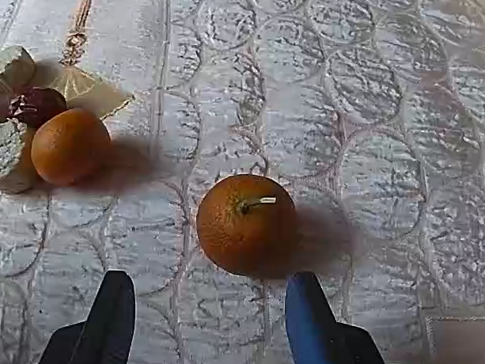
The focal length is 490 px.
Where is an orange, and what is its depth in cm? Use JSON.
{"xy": [72, 145], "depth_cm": 17.4}
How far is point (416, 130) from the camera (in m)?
0.17
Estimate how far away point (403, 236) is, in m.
0.15
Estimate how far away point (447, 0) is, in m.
0.21
